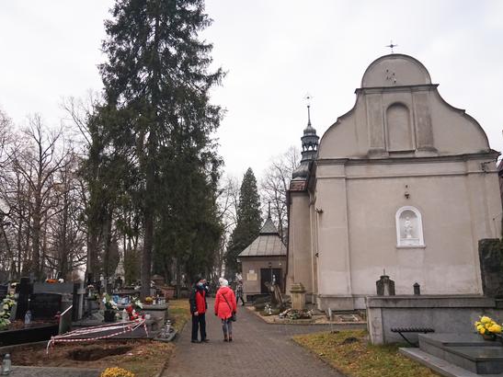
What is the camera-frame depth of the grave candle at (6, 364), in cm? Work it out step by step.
Opposite edges: (6, 353), (6, 375)
Physical span parallel to the image plane ≈ 29.1 cm
Apparent span = 375 - 353 = 22 px
Focal length ≈ 460 px
Distance = focal length × physical span / apparent span = 460 × 29.1 / 22 = 608.5 cm
